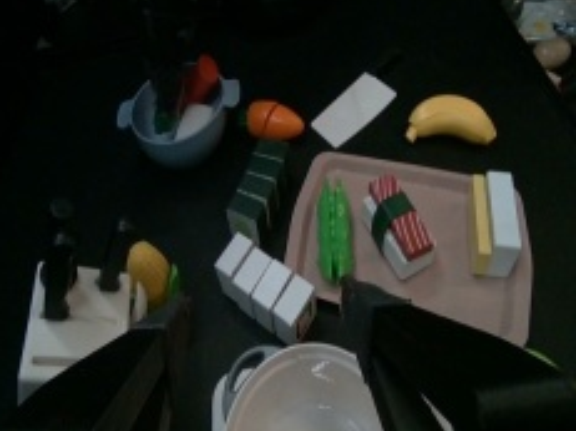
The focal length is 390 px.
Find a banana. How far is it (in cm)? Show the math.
Pixel: (450, 115)
Endpoints: (410, 119), (489, 119)
Size in the image = 489 - 410 = 79 px
Physical size ~ 9.2 cm
Depth = focal length * physical size / size in the image = 390 * 9.2 / 79 = 45.4 cm
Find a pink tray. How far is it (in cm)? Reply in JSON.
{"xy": [437, 300], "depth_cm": 39.8}
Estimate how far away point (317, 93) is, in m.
0.58
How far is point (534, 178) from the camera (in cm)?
45.2
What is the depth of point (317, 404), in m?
0.31
